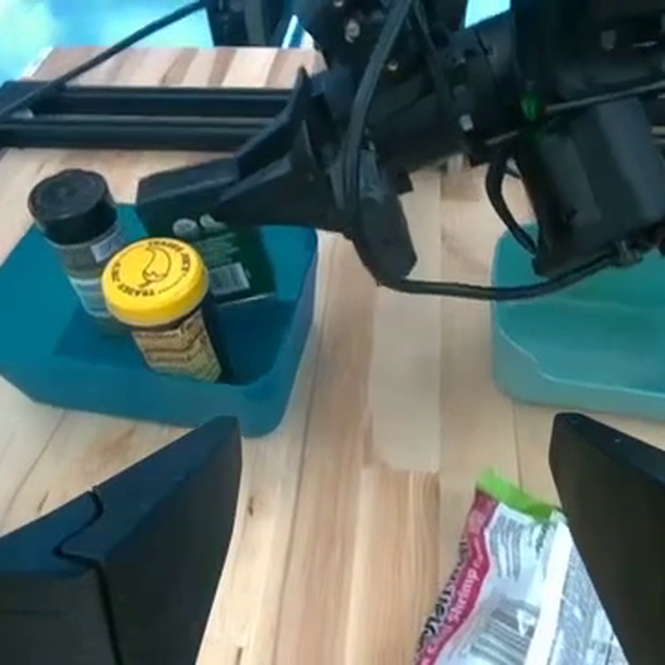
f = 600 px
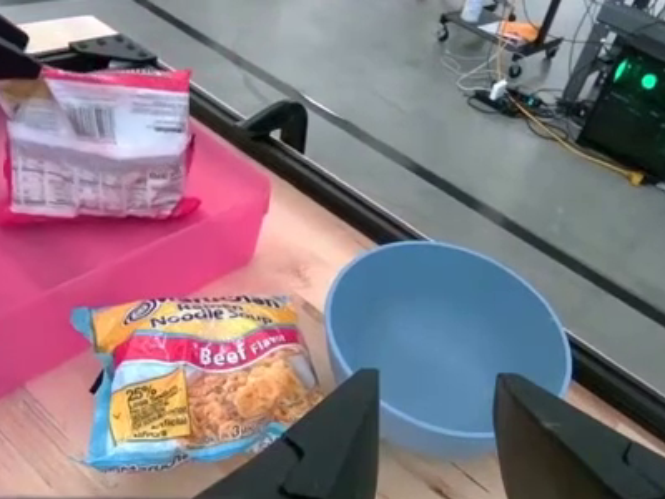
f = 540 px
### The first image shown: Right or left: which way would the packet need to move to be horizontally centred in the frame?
left

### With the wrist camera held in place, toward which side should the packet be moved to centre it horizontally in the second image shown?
right

